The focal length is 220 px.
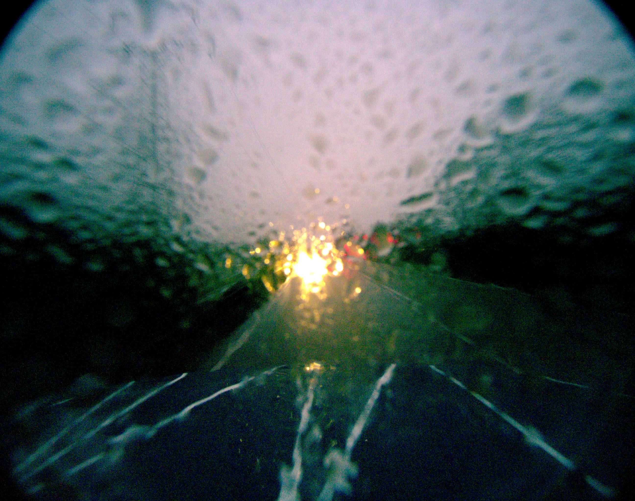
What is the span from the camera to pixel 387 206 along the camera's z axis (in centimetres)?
2251

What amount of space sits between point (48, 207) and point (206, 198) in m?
5.58

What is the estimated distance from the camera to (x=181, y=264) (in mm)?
9211

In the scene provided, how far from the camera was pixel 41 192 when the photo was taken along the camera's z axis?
531 cm

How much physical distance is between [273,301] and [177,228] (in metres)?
4.52

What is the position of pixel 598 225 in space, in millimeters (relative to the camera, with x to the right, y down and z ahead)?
(11225, -1108, 8947)

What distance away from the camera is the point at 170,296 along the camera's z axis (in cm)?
779

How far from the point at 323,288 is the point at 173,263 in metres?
5.92

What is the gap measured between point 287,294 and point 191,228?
18.1 ft

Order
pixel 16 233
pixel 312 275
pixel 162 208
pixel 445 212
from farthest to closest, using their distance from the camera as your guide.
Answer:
pixel 445 212
pixel 162 208
pixel 16 233
pixel 312 275

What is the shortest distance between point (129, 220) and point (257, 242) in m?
25.6

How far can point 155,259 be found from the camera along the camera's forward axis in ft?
24.0

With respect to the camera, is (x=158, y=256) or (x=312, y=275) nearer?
(x=312, y=275)

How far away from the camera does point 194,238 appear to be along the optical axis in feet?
30.3

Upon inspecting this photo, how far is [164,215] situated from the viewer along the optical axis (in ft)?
26.1

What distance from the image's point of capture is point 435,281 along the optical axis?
10.7 meters

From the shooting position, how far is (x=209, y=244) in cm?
991

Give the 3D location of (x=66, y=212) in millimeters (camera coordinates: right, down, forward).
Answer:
(-5858, -928, 5176)

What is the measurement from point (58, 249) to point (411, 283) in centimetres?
1153

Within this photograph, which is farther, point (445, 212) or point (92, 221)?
point (445, 212)

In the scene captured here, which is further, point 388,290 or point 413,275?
point 413,275

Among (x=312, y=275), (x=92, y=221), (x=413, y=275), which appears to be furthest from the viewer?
(x=413, y=275)

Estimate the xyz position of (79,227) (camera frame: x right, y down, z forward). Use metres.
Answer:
(-5.75, -0.62, 5.36)
